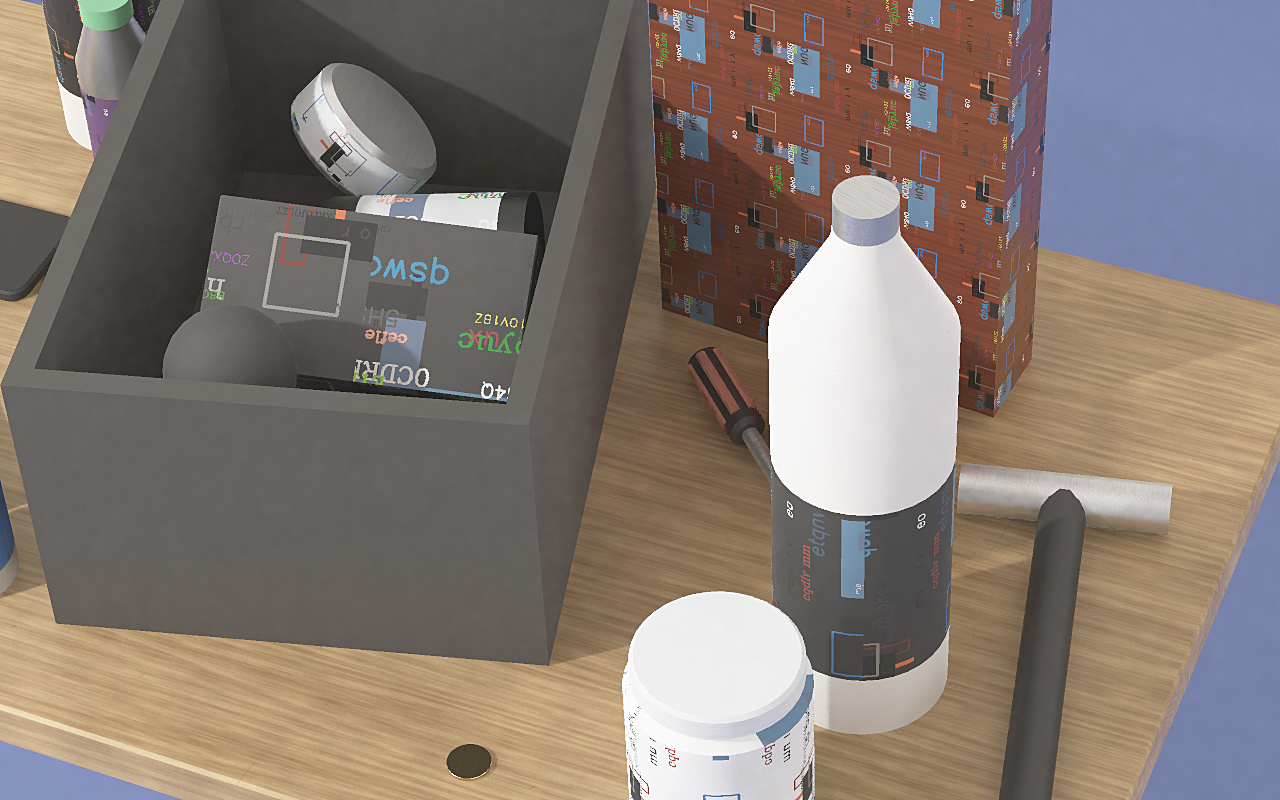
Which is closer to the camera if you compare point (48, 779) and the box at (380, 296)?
the box at (380, 296)
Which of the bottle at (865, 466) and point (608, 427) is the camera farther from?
point (608, 427)
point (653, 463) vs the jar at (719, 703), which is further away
point (653, 463)
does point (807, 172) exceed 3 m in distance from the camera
nope
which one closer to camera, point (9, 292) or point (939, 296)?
point (939, 296)
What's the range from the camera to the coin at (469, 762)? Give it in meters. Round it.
about 1.6 m
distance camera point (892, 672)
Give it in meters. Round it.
about 1.6 m
